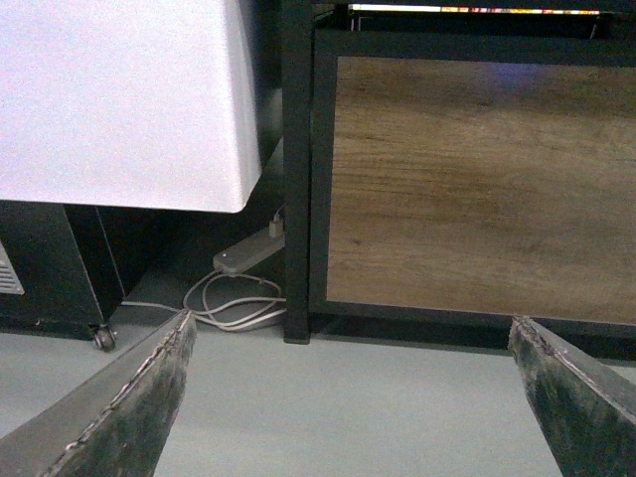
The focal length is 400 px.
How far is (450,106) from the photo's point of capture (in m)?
0.493

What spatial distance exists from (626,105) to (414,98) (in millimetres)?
254

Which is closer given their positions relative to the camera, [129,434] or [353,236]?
[129,434]

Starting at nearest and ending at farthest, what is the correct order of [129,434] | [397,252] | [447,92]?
1. [129,434]
2. [447,92]
3. [397,252]

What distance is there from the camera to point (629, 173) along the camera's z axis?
20.36 inches

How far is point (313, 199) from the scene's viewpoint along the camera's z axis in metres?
0.586

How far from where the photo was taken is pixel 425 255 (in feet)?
2.025

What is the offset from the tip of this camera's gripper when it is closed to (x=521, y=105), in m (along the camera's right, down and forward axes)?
(0.242, -0.190, 0.382)

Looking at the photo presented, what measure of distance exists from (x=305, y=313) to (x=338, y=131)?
0.346 metres

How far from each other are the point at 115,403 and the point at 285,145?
50.3cm

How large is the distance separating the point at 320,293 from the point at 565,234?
390 millimetres

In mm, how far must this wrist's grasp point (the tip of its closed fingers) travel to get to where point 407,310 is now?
609

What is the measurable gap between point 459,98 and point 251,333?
0.568m

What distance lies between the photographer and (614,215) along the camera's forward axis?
0.550 metres

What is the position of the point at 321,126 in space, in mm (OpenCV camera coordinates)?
(5, -153, 524)

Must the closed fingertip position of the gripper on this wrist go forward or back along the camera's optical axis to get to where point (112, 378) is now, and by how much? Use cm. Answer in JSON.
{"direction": "back", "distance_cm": 2.9}

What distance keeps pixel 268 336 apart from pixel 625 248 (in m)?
0.618

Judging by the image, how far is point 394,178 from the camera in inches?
21.78

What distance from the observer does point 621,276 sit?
1.976ft

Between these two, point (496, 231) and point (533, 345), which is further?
point (496, 231)

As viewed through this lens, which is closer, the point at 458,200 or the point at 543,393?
the point at 543,393

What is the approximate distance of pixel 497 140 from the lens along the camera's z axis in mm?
509

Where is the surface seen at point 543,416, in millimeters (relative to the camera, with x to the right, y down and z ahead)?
(50, 39, 87)

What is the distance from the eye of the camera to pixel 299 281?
2.260 ft

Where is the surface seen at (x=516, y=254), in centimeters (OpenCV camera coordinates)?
(30.3, 1.9, 60.0)

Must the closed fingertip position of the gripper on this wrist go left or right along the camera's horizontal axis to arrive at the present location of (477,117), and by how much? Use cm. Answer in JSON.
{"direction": "right", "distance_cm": 19.3}

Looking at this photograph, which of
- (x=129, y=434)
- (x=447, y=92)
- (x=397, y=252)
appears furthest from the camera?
(x=397, y=252)
